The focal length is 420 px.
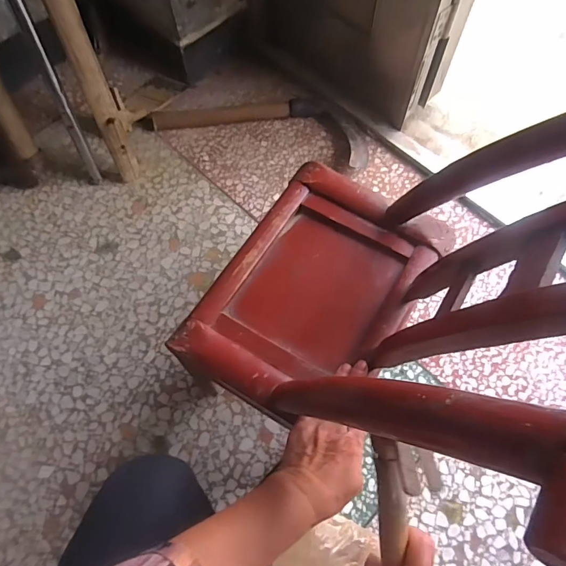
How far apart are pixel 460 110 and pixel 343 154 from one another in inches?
12.70

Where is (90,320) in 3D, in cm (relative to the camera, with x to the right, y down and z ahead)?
(-35.6, 6.9, 78.4)

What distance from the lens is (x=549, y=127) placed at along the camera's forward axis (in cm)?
38.0

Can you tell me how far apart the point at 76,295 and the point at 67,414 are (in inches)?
8.74

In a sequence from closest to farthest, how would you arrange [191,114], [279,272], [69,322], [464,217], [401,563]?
[401,563], [279,272], [69,322], [464,217], [191,114]

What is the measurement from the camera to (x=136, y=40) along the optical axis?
1.072m

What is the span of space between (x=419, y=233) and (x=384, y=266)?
67 millimetres

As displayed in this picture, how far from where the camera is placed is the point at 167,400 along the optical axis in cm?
71.6

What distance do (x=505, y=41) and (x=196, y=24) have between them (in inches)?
31.95

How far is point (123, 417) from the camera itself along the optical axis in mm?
703

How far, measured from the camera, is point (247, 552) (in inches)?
13.11

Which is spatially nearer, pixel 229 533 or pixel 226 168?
pixel 229 533

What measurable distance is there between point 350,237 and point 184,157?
1.724ft

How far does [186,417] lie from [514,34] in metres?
1.274

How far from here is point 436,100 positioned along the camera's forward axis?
3.425ft

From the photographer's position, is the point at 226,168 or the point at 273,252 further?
the point at 226,168

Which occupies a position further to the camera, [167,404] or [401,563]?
[167,404]

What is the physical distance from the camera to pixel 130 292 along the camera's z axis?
2.653ft

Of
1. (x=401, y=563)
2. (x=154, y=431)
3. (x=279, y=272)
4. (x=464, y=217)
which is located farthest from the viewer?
(x=464, y=217)

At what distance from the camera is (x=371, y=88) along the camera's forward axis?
3.186 ft

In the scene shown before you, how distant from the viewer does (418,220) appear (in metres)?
0.583

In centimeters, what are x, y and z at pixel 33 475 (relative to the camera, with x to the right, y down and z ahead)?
(-39.6, 30.6, 66.7)

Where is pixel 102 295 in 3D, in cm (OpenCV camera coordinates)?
(-34.4, 2.4, 80.7)
